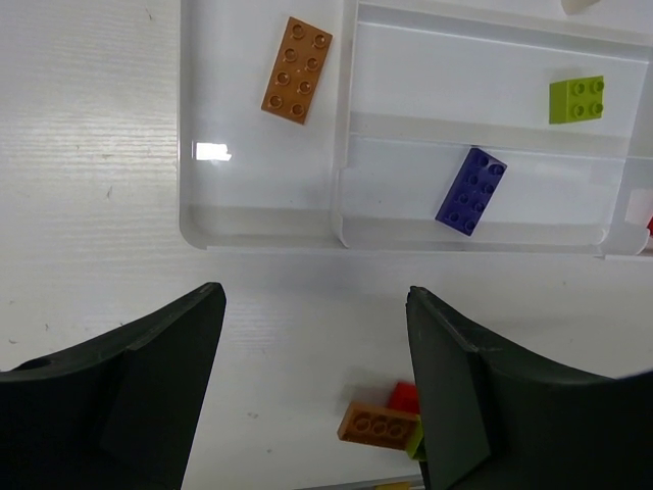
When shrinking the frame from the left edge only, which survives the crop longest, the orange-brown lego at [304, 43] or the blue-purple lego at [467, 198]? The blue-purple lego
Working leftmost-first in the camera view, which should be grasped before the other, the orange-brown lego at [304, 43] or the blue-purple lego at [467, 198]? The orange-brown lego
